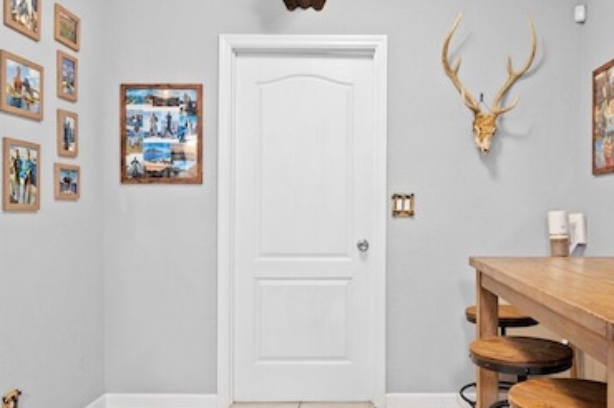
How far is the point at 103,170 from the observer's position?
3.46 meters

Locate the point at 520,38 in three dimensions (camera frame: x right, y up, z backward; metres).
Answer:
(1.25, 0.97, -3.27)

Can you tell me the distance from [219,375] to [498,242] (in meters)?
1.79

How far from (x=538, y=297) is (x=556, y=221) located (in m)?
1.58

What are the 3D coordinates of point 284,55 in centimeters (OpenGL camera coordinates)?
(-12, 88, -345)

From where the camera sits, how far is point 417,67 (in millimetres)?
3309

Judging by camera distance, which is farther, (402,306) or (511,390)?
(402,306)

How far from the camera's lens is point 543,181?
327 centimetres

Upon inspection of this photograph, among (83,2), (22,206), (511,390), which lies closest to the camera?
(511,390)

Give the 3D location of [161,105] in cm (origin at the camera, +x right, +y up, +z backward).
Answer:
(-82, 57, -343)

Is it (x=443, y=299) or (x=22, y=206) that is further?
(x=443, y=299)

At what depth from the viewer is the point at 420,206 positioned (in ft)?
10.9

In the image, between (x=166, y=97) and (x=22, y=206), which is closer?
(x=22, y=206)

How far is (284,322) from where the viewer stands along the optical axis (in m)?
3.48

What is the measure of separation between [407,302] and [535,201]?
0.96 metres

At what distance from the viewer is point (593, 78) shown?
3052 millimetres

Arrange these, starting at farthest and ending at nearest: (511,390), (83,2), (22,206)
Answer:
(83,2) > (22,206) > (511,390)

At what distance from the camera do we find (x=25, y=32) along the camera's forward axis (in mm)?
2685

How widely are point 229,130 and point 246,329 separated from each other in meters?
1.18

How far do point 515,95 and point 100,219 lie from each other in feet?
8.18

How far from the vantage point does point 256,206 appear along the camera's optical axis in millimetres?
3475

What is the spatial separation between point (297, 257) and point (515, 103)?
1554 millimetres

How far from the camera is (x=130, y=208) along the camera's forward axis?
346cm
